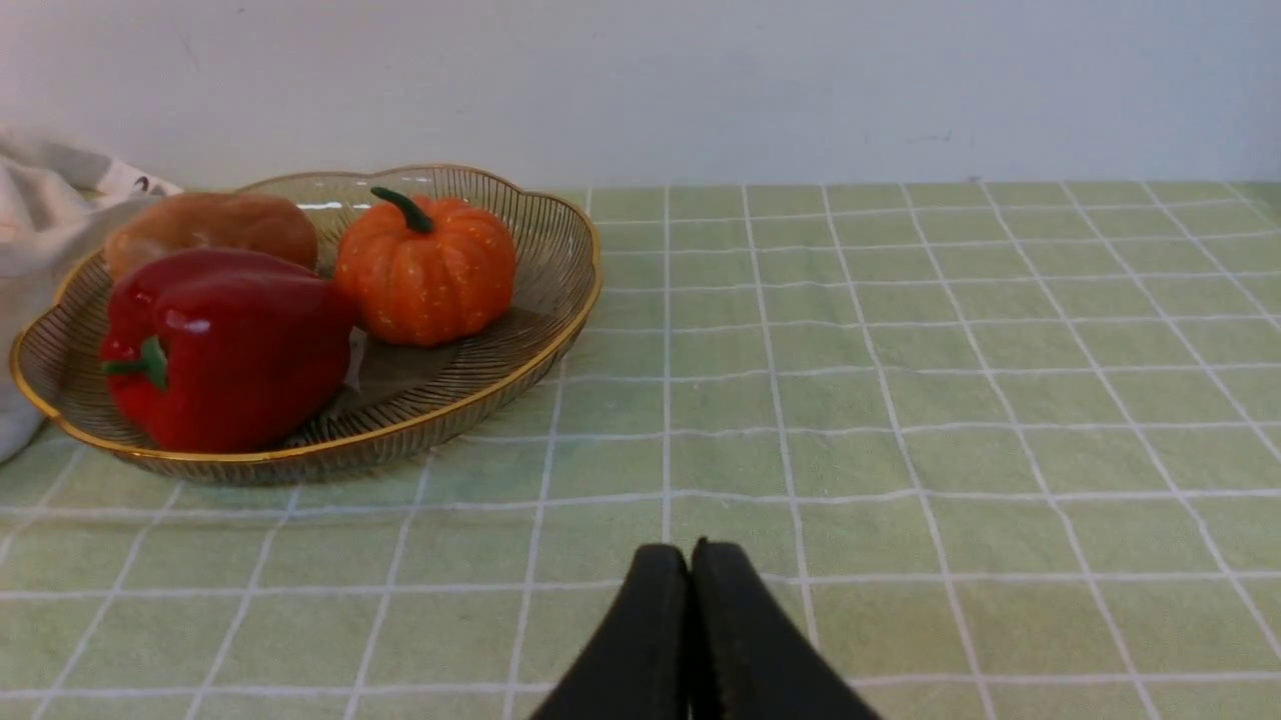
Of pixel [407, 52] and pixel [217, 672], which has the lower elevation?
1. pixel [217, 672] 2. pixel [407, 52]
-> 1. pixel [217, 672]
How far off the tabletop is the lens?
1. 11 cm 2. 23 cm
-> 2. 23 cm
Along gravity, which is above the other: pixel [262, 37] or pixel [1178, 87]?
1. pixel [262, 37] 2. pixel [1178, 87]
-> 1. pixel [262, 37]
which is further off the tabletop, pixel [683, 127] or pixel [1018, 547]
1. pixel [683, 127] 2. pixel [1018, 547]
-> 1. pixel [683, 127]
